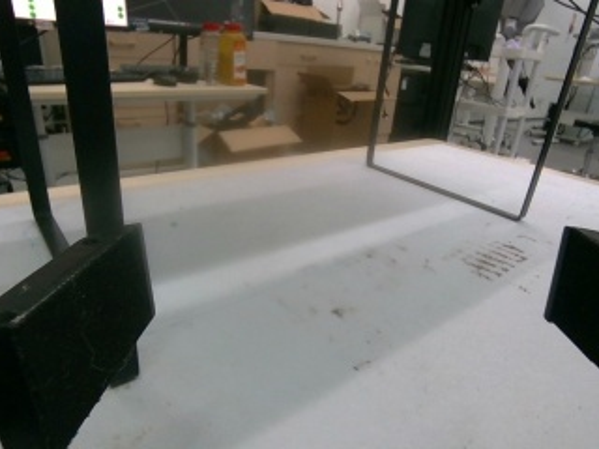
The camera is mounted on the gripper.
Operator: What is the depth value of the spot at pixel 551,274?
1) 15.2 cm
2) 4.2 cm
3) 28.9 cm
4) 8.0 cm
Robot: 3
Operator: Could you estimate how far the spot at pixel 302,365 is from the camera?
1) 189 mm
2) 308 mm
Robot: 1
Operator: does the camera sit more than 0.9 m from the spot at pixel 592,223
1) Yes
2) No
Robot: 2
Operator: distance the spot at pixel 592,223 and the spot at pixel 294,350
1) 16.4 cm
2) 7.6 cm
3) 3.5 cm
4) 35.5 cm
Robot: 4
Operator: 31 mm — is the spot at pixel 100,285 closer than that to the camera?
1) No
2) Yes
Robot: 1
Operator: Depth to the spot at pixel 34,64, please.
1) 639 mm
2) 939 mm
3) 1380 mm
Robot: 3
